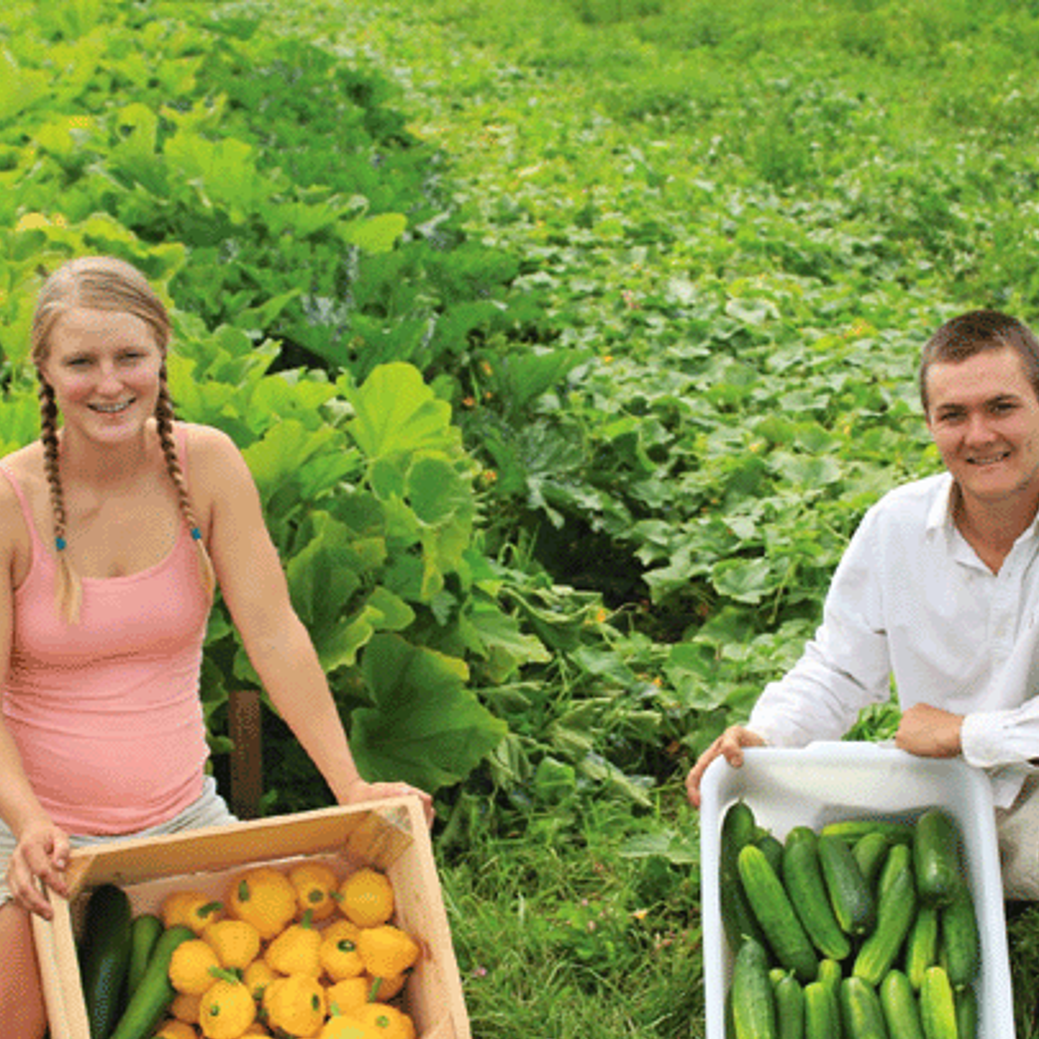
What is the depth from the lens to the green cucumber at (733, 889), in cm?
306.4
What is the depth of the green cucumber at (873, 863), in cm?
304.7
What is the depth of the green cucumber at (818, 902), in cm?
298.2
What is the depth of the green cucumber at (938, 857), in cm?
294.1
